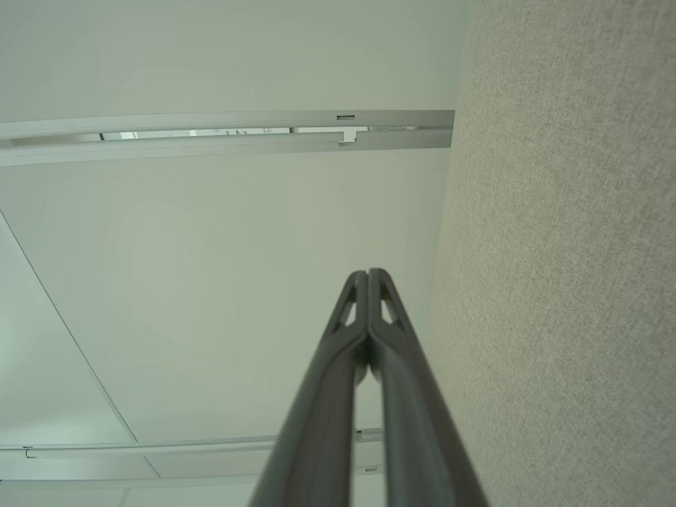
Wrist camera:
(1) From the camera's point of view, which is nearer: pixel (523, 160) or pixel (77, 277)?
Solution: Pixel (523, 160).
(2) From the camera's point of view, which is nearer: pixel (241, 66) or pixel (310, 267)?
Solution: Pixel (241, 66).
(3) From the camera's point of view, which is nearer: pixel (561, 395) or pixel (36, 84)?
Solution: Pixel (561, 395).
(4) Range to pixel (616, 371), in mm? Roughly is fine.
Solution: ~165 mm.
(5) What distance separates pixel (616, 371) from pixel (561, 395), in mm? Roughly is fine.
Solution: ~52 mm.
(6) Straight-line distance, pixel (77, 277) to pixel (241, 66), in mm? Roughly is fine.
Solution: ~491 mm.
